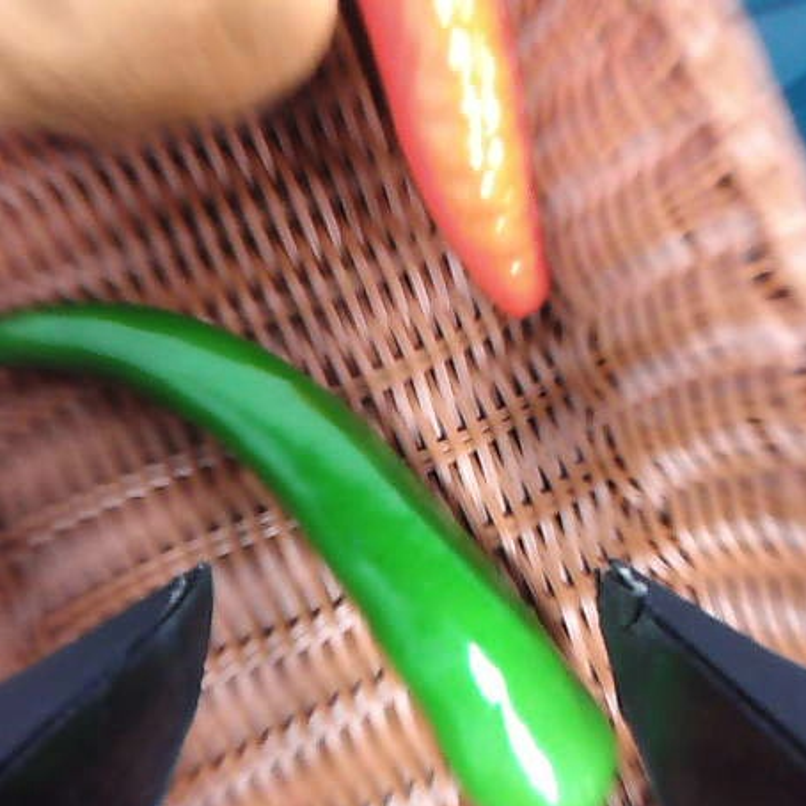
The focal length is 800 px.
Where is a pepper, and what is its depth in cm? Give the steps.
Pixel: (444, 52)
Edges: (410, 167), (524, 133)
Span in pixels = sqrt((524 - 410)^2 + (167 - 133)^2) = 119 px
Physical span: about 2.5 cm
Distance = focal length * physical span / span in pixels = 800 * 2.5 / 119 = 16.8 cm
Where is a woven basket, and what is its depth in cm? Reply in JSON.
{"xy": [705, 418], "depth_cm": 17.5}
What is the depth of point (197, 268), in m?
0.18
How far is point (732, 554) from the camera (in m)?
0.18
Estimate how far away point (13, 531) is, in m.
0.17
